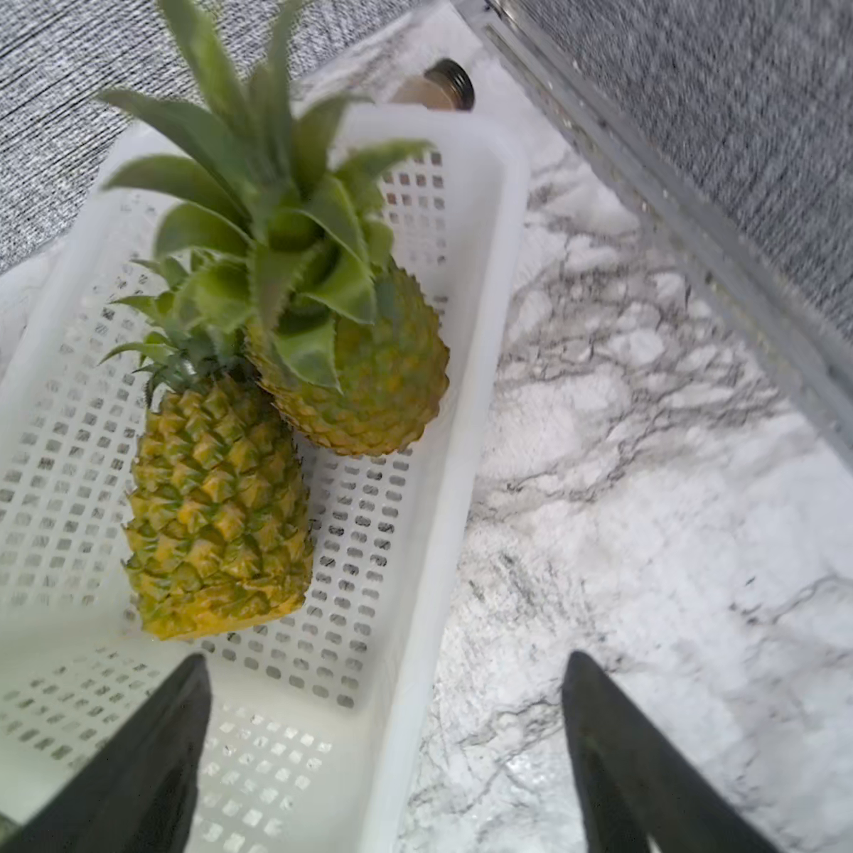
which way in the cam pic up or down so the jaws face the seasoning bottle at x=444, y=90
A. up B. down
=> A. up
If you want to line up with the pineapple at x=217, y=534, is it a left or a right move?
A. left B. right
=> A. left
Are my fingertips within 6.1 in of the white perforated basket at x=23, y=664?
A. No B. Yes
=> A. No
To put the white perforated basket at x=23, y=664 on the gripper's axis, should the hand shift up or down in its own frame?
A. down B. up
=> A. down
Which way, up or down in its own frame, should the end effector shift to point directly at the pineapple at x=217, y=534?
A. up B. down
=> B. down
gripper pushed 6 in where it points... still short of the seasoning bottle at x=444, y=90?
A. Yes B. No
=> A. Yes
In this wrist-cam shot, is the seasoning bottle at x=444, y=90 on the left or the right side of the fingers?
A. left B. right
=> B. right
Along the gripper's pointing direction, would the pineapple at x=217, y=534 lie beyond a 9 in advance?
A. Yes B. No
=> B. No
